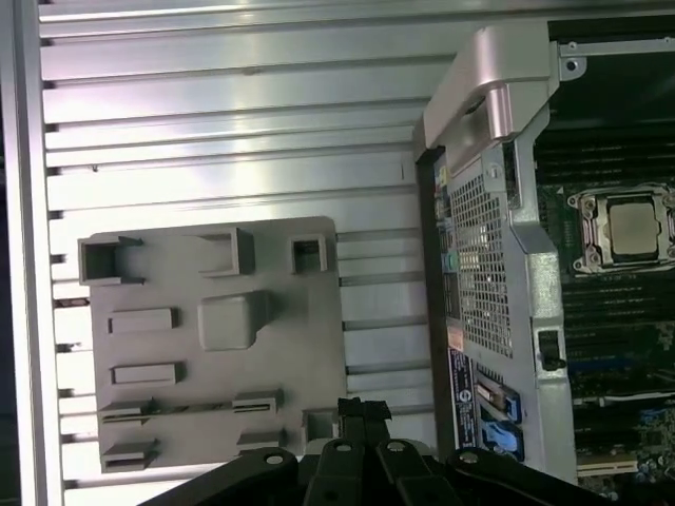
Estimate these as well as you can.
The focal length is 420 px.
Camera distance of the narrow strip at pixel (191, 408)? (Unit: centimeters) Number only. 35.7
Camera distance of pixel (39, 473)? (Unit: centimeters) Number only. 36.5
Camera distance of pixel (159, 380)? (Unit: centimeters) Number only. 35.0
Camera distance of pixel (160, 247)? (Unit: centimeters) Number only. 36.5
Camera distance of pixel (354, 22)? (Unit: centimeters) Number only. 38.3
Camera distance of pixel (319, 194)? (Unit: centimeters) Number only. 37.7
